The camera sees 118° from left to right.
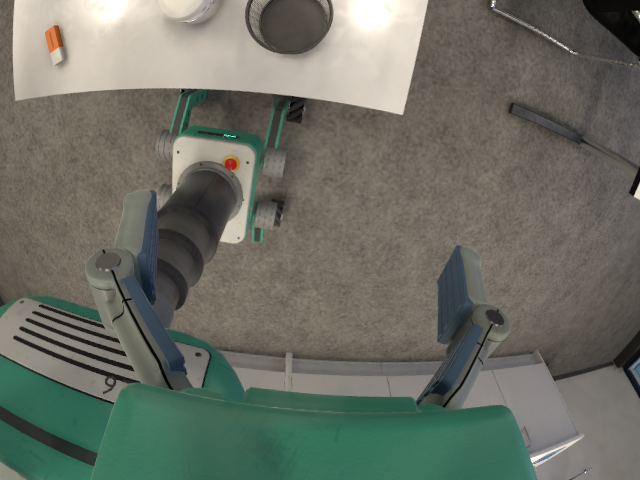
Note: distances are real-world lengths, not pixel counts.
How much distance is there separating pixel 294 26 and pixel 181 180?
603 millimetres

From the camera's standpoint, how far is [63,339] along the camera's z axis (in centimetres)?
26.1

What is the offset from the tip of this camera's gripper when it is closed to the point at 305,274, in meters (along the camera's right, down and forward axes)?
(-0.067, 0.169, 1.394)

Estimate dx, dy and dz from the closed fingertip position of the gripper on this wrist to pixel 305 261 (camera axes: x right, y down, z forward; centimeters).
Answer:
(-6.4, 10.2, 134.9)

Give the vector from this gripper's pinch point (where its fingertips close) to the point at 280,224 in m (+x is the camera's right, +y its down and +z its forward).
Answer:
(-0.155, -0.063, 1.121)

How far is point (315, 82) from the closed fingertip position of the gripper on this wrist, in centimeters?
30.5

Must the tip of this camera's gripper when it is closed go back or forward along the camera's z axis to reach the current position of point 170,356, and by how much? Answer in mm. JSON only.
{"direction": "back", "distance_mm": 69}

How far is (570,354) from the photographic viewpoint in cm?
230.3

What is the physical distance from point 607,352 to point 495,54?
3864 mm

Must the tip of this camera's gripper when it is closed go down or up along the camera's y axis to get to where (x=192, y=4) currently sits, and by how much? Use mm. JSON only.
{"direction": "up", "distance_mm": 250}

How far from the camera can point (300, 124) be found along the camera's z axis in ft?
3.660

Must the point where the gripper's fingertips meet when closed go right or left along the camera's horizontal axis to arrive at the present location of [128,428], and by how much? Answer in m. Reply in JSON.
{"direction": "left", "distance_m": 0.021}

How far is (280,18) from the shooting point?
307mm

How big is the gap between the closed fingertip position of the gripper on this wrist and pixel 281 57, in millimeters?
312

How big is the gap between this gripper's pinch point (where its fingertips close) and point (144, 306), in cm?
7.3

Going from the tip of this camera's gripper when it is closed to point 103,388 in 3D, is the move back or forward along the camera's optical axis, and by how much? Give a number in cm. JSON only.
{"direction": "forward", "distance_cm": 11.1}

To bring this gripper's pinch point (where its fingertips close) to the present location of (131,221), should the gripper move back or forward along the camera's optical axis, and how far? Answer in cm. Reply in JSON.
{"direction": "back", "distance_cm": 3.6}

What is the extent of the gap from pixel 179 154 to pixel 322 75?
0.557 meters

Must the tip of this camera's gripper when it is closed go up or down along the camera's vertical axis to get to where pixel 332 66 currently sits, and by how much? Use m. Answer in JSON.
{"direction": "up", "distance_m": 0.216}

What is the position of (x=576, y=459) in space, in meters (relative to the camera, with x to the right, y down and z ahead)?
(2.394, 2.049, 1.674)
